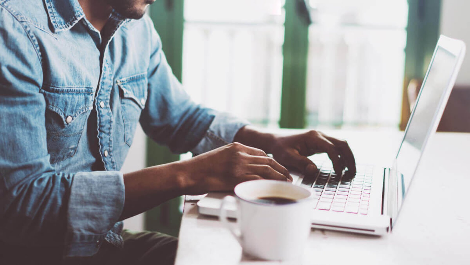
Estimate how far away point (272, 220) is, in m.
0.50
